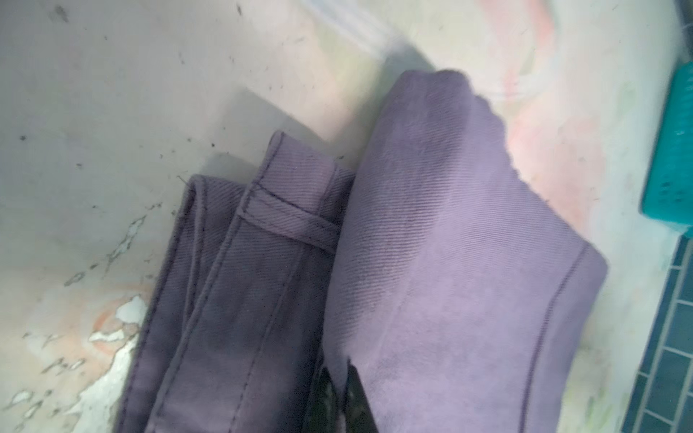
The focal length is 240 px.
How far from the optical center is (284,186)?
102mm

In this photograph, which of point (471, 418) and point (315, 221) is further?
point (471, 418)

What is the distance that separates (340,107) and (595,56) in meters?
0.283

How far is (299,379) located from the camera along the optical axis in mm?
113

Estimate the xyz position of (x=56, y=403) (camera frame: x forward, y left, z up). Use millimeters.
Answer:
(94, 112, -65)

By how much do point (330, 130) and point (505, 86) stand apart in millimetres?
149

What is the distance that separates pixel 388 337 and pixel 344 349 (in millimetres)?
39

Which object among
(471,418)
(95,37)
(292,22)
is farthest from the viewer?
(471,418)

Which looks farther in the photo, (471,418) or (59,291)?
(471,418)

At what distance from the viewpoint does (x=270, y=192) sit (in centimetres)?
10.0

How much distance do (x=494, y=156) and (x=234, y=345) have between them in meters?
0.167

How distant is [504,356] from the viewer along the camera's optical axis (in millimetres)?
180

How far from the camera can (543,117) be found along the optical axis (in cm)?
20.9

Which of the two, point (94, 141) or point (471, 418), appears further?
point (471, 418)

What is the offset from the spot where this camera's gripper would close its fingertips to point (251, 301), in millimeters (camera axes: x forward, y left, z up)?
(6, 38, 21)

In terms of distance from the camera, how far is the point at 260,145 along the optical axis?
11.3cm

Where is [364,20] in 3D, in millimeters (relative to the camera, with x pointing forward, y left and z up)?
(126, -12, 100)

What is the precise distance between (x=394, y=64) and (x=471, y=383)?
195 mm

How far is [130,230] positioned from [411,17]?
17.3cm

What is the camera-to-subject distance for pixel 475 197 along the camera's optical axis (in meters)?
0.140

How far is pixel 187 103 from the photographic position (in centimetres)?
9.9

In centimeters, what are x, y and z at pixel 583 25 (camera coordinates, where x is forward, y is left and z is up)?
(21.7, -21.7, 16.8)

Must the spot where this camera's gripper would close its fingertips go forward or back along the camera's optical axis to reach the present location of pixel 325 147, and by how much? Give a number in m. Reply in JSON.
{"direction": "forward", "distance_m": 0.031}

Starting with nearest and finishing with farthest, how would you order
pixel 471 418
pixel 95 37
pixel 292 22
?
pixel 95 37, pixel 292 22, pixel 471 418

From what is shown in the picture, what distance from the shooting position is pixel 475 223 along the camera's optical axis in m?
0.141

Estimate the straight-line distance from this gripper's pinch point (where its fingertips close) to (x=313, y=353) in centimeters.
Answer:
2.5

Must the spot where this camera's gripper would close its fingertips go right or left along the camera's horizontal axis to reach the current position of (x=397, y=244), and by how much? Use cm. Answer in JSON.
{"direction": "right", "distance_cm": 2.3}
